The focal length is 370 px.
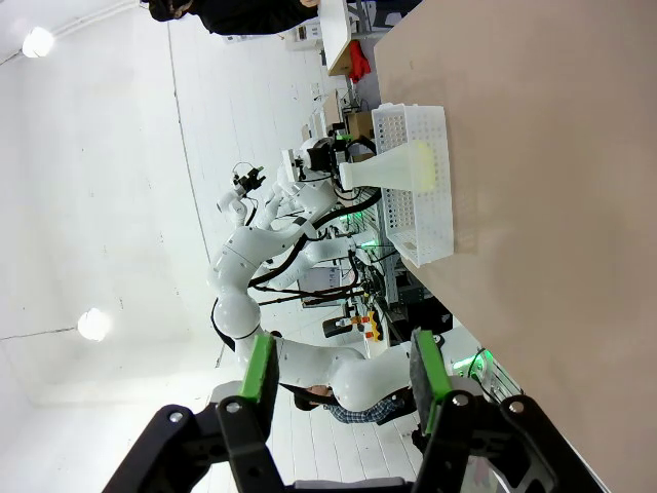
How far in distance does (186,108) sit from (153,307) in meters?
2.448

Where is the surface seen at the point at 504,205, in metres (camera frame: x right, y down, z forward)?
(0.233, -0.062, 0.459)

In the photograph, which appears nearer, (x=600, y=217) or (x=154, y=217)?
(x=600, y=217)

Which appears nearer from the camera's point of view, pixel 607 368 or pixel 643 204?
pixel 643 204

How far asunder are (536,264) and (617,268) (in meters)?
0.138

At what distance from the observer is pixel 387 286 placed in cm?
201.9

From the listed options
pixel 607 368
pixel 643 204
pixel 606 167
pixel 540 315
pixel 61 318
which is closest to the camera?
pixel 643 204

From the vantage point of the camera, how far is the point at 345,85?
12.820 feet

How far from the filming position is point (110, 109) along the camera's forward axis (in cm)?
339.9

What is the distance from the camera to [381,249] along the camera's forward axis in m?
1.924

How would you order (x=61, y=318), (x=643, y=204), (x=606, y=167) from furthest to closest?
(x=61, y=318)
(x=606, y=167)
(x=643, y=204)

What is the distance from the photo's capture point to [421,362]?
12.4 centimetres

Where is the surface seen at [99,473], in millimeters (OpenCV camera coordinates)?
(-2285, 2184, 2662)

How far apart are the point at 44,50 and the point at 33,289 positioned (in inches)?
118.97

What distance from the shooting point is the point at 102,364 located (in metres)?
4.123

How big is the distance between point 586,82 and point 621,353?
0.846 feet

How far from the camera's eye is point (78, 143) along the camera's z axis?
342.1 centimetres

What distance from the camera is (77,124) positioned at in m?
3.349

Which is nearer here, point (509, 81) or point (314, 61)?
point (509, 81)

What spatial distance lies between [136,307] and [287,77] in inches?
131.12

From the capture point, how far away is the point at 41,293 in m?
3.810

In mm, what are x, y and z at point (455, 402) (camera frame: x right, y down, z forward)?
(37, 44, 99)

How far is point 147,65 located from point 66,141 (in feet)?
4.251
